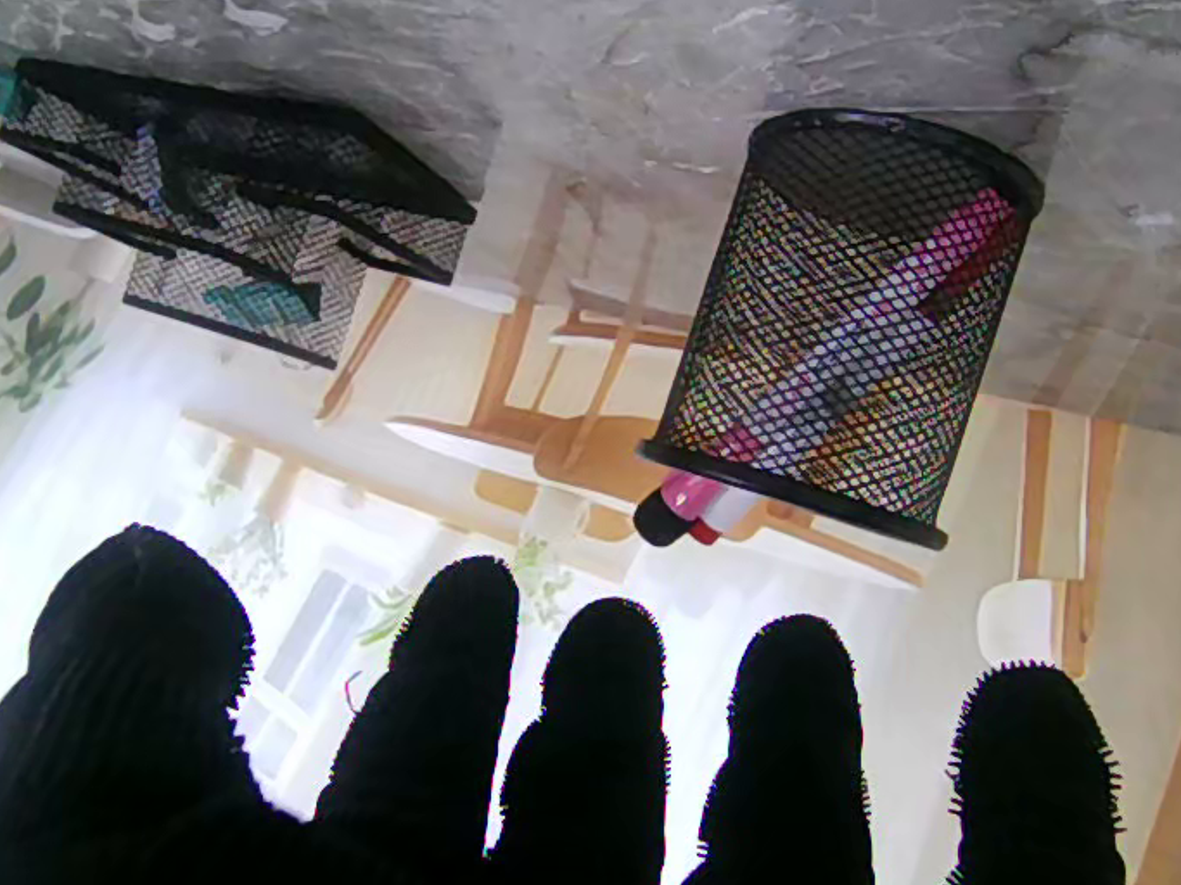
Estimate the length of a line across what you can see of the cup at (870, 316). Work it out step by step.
Real size ≈ 7.9 cm
Endpoints: (711, 267), (988, 354)
Apparent size = √((988 - 711)² + (354 - 267)²) = 290 px
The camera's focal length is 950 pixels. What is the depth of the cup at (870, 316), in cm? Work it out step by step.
Depth = focal length · real size / apparent size = 950 · 7.9 / 290 = 25.9 cm
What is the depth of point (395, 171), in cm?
39.9
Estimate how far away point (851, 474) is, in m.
0.245
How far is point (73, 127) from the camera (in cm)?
44.3
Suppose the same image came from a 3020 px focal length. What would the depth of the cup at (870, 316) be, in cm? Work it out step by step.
Depth = focal length · real size / apparent size = 3020 · 7.9 / 290 = 82.3 cm
